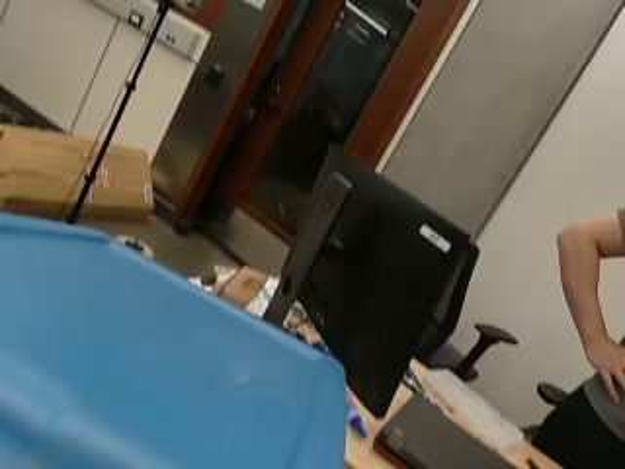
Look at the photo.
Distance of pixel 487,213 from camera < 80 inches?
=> No.
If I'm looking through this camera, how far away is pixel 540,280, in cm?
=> 300.7
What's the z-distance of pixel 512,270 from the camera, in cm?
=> 307.4
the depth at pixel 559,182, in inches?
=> 117.3
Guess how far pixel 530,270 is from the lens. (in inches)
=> 119.3
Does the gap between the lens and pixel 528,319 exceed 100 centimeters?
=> Yes.
